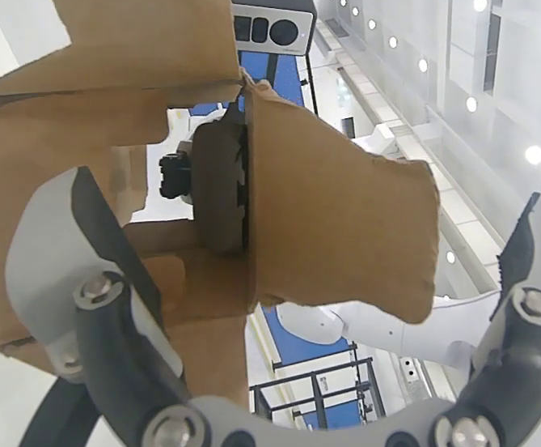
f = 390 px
<question>Relative to the camera, is the surface at (470, 126) farther off than the surface at (285, 151)?</question>
<answer>yes</answer>
<question>At what distance from the camera does the surface at (456, 197) appear? Answer in m.</question>
<answer>6.09</answer>
<question>Is the surface at (505, 14) out past 10 m from the camera?</question>
<answer>no</answer>
<question>So how far is the surface at (505, 14) from the surface at (486, 62)? Answer in m.</question>
<answer>0.79</answer>
<question>quick q: the surface at (473, 213) farther from cam than the surface at (446, 320)?</question>
<answer>yes</answer>
<question>How far is the surface at (473, 213) from the surface at (456, 197)? Answer in m.</question>
<answer>0.39</answer>
